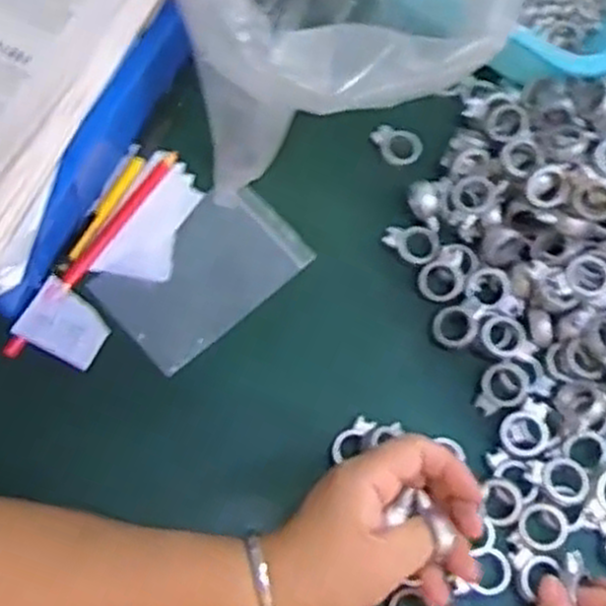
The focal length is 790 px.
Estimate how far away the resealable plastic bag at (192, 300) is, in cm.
50.5
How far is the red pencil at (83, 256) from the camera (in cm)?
50.2
